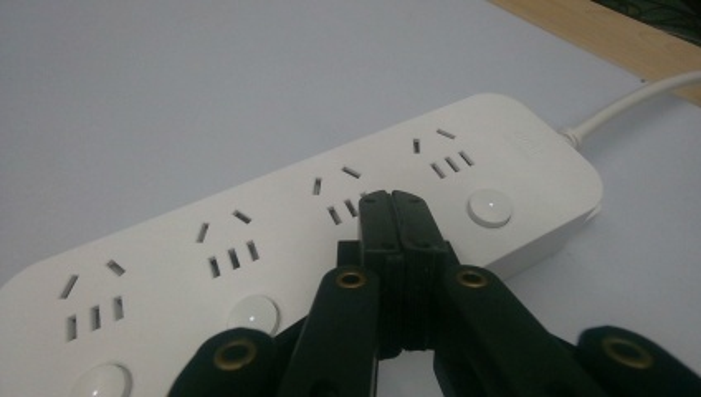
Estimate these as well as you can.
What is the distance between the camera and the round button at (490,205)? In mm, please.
approximately 123 millimeters
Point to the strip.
(273,248)
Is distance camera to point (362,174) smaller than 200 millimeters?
yes
